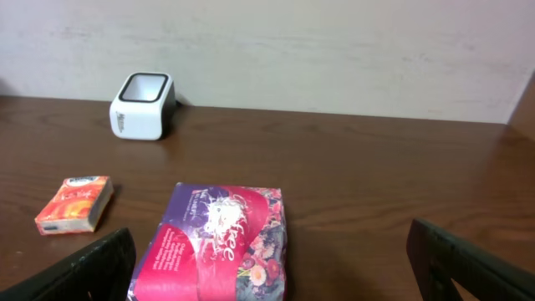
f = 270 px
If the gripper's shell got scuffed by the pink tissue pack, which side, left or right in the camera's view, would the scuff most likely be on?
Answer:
left
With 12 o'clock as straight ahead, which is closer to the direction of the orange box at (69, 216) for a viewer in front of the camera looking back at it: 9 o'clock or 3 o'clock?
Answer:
3 o'clock
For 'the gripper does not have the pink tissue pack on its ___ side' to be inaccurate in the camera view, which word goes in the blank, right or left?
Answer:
left
